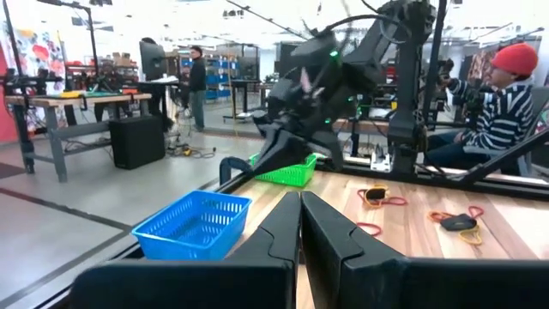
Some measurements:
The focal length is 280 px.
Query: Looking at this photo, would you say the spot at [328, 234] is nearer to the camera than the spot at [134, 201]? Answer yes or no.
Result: Yes.
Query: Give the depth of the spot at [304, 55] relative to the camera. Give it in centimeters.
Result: 39.7 cm.
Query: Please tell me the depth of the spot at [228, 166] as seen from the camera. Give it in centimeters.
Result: 72.4 cm.
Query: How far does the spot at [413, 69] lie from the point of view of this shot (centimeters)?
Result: 61.7 cm.
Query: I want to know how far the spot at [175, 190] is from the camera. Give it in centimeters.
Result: 273.7 cm.
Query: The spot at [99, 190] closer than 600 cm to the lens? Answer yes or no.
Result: Yes.
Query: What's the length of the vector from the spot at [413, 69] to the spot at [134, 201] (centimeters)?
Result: 252.0 cm.
